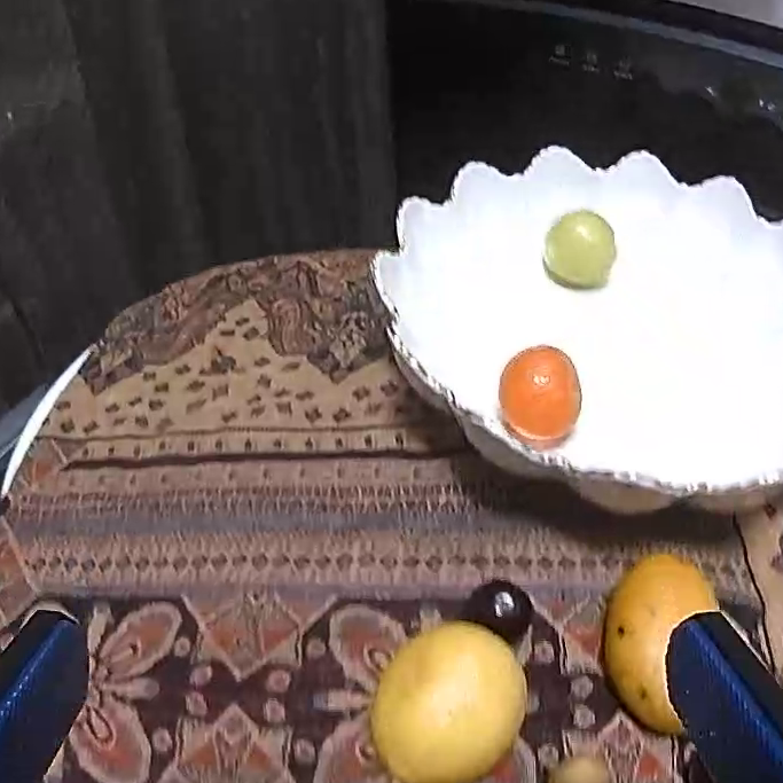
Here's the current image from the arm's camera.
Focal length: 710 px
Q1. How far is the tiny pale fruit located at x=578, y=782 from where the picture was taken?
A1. about 223 millimetres

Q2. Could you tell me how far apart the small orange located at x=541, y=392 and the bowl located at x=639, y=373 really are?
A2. about 95 millimetres

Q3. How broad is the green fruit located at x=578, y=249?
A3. about 46 millimetres

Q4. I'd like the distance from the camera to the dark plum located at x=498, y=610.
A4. about 274 millimetres

